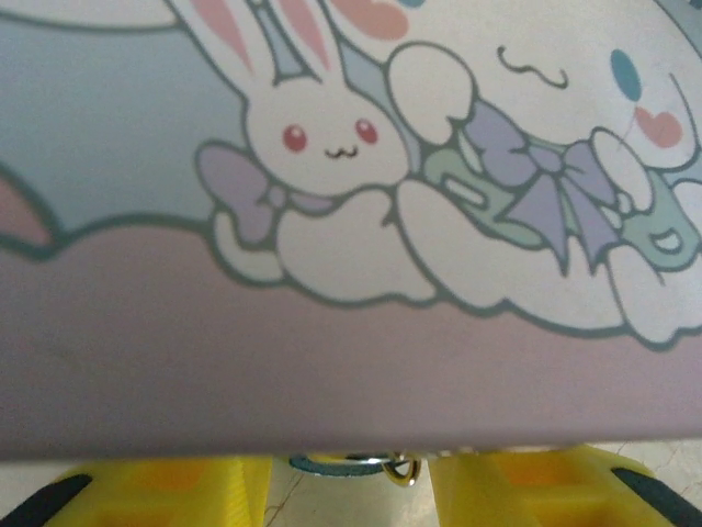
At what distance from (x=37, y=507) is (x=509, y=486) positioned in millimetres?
63

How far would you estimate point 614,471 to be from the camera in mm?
62

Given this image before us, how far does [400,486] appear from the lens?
0.338 feet

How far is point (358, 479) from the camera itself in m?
0.100

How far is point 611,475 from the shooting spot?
6.1 cm

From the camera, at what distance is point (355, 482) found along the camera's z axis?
99mm

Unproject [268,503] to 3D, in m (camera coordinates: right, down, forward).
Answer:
(-0.016, 0.051, 0.091)

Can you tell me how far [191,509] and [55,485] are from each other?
0.022 meters

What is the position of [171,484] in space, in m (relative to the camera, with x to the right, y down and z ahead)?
(-0.025, 0.032, 0.062)

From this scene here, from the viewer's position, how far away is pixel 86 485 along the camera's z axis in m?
0.061

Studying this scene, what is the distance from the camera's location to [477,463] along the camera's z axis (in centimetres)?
6.5

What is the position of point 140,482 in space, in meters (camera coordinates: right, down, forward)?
(-0.030, 0.032, 0.063)

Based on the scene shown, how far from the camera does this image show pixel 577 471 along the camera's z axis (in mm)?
63

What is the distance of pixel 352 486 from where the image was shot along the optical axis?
99 millimetres
